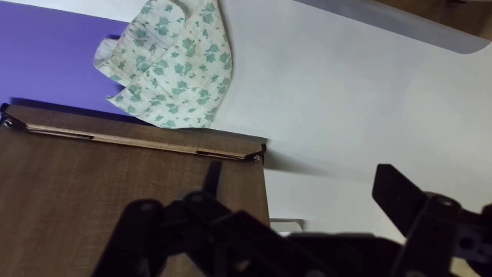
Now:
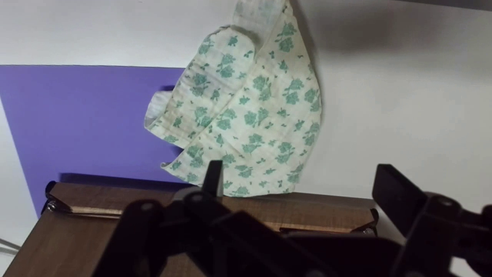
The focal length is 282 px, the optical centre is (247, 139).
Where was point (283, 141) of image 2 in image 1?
[202, 89]
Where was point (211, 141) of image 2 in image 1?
[148, 83]
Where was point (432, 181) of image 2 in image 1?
[303, 127]
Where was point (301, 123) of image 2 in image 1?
[216, 77]
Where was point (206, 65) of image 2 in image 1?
[147, 23]
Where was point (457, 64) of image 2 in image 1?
[323, 48]
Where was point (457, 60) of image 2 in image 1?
[323, 46]
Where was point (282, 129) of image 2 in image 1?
[202, 80]
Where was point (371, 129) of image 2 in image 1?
[266, 87]
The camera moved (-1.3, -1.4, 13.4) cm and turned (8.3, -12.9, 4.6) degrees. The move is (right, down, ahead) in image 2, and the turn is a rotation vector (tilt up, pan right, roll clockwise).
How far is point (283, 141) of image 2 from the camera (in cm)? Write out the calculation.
Match in image 1: (202, 89)
Lens distortion: small
Corrected for the turn = (202, 89) rotated by (-8.3, 12.9, -4.6) degrees = (264, 132)
Shift in x = 264 - 283 = -19 px
Pixels from centre = 264 - 247 = 17 px
Depth = (focal length · move right - pixels from centre · move ahead) / shift = (282 · (-1.3) - 17 · 13.4) / (-19) = (-366.6 - 227.8) / (-19) = -594.4 / (-19) = 31.3 cm
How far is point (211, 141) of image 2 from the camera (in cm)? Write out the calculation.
Match in image 1: (148, 83)
Lens distortion: small
Corrected for the turn = (148, 83) rotated by (-8.3, 12.9, -4.6) degrees = (214, 132)
Shift in y = 132 - 141 = -9 px, too small to triangulate
Estimated depth ≈ 31.2 cm
